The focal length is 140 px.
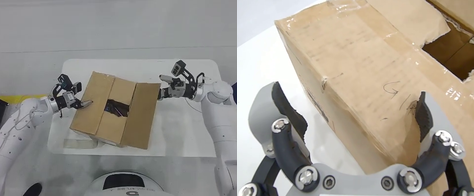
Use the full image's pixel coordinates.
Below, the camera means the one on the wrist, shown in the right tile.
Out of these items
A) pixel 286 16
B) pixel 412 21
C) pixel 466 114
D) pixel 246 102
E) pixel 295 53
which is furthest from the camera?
pixel 286 16

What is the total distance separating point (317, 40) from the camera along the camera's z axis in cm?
14.0

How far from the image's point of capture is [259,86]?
279 millimetres

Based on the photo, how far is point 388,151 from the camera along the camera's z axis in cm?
10.2

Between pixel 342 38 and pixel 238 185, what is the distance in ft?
0.886

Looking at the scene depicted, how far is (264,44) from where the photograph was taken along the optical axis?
32.2 centimetres

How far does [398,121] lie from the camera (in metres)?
0.111

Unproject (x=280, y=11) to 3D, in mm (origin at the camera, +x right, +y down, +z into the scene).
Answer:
(-746, -860, 1277)

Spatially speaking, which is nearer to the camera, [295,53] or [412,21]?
[295,53]

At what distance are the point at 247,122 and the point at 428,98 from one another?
11.60 inches

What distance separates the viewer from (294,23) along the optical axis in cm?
14.8

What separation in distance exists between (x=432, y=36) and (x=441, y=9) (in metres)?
0.073

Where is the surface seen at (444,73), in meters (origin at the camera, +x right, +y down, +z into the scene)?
(0.092, -0.025, 0.137)

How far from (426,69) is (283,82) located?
0.896ft

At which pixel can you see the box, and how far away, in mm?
[379,70], 130 mm

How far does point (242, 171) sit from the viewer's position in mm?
219

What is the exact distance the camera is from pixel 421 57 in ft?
0.468

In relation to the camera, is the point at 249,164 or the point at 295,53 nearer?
the point at 295,53
